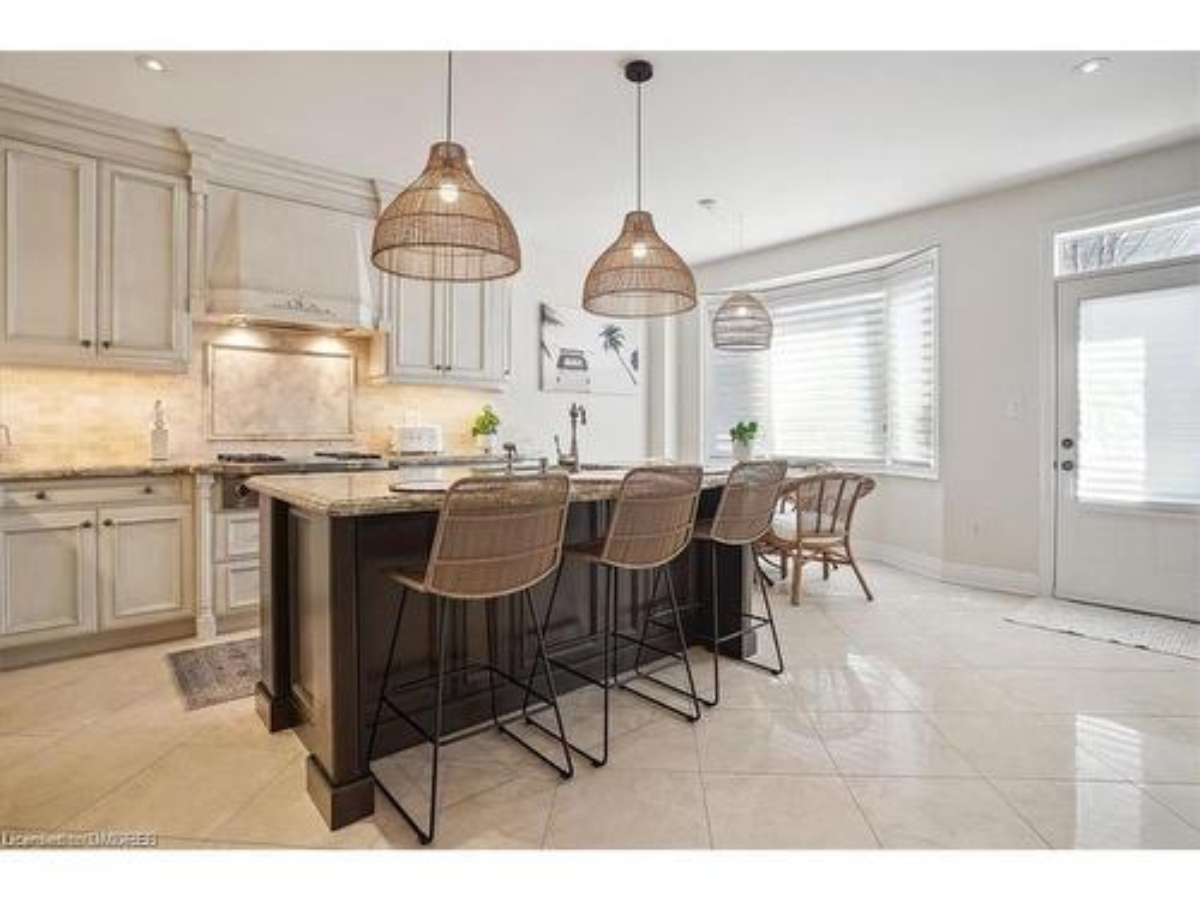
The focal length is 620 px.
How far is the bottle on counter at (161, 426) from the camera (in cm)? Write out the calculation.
Edge pixels: (160, 399), (159, 461)
Physical size: about 35.8 cm
Size in pixels = sqrt((160 - 159)^2 + (461 - 399)^2) = 62 px
Distance from the camera = focal length * physical size / size in pixels = 620 * 35.8 / 62 = 358.0 cm
